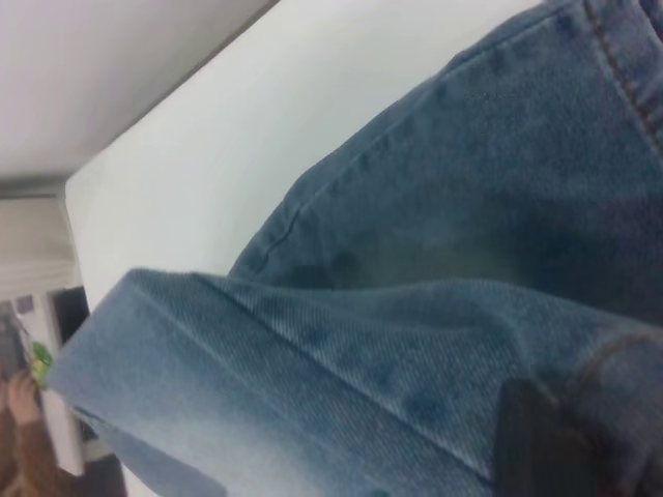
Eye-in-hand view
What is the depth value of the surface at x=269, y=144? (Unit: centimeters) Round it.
43 cm, roughly.
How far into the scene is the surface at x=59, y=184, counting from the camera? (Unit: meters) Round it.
Approximately 0.99 m.
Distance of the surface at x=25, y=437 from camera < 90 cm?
no
